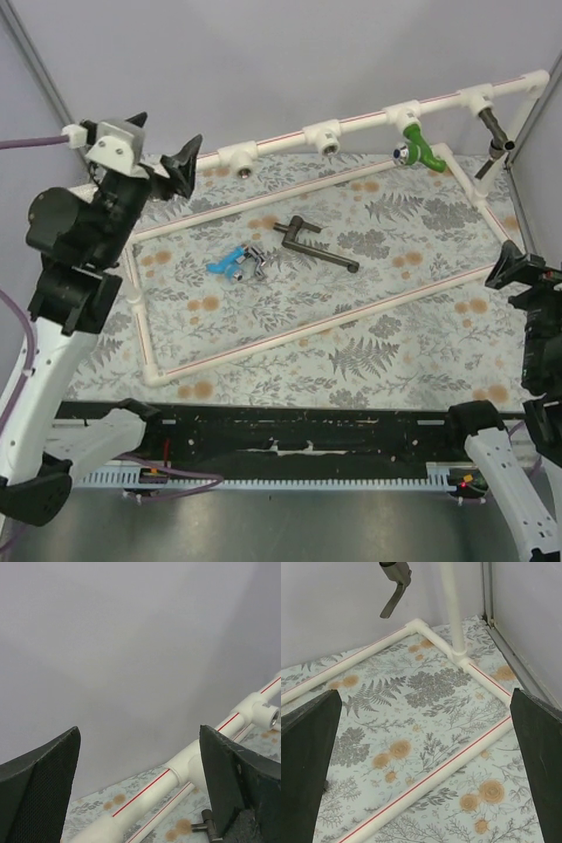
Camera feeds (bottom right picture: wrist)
### Is the upright pipe seen at (446, 576) within a radius of 10 in around the gripper fingertips? True or false?
false

